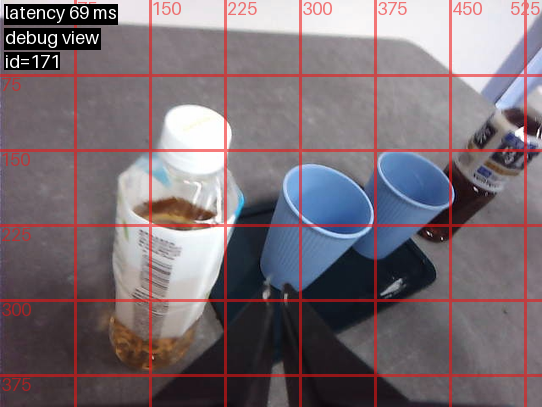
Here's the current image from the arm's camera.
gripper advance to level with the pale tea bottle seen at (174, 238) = 6.0 centimeters
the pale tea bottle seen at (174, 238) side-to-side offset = 5.0 centimeters to the left
